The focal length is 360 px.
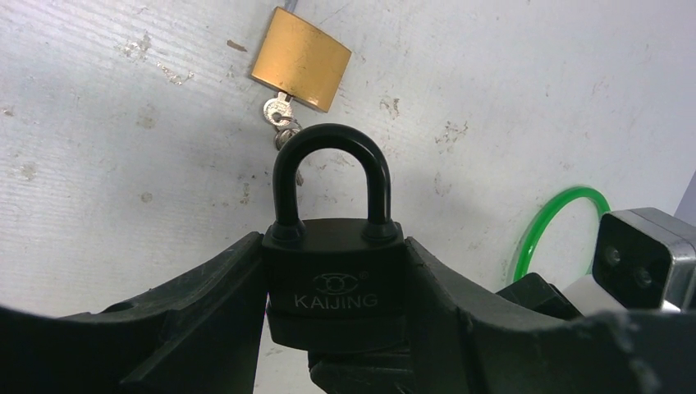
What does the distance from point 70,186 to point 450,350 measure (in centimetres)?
22.6

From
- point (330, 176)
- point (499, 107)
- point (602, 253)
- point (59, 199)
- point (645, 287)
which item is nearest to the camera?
point (645, 287)

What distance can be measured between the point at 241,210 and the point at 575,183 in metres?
0.393

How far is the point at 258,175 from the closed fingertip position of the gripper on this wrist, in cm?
12.1

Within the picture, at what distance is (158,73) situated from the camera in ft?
0.678

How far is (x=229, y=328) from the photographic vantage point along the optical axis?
95mm

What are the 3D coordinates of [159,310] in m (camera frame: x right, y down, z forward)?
(-0.037, 0.021, 0.069)

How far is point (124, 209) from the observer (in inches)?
8.61

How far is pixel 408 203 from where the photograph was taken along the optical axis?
1.046 feet

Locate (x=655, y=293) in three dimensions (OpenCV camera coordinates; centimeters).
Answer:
(13.6, 4.0, 15.4)

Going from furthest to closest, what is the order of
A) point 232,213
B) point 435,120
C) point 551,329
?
1. point 435,120
2. point 232,213
3. point 551,329

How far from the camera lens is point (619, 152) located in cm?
44.8

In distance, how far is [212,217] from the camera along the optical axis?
24.5cm

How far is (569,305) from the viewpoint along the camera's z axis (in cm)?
16.8

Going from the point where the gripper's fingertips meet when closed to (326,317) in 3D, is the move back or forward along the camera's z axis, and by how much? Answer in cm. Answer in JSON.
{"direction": "back", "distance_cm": 1.9}

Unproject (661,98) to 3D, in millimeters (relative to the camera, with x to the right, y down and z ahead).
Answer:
(412, -133, 458)

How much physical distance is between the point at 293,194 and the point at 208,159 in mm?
129

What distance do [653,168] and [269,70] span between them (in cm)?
56.1

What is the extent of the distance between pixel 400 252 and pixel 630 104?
470 mm

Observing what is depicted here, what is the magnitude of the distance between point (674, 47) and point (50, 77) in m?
0.628

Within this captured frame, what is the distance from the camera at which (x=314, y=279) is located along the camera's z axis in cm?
12.4

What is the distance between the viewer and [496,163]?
13.96 inches

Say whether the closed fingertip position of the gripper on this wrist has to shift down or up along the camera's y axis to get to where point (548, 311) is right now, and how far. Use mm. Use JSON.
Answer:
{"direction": "down", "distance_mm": 36}

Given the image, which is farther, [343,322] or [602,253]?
[602,253]

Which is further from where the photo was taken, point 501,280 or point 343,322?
point 501,280

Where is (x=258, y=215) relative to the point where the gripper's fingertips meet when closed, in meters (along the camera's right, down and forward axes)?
(-0.058, -0.007, 0.110)

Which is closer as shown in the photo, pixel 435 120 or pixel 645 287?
pixel 645 287
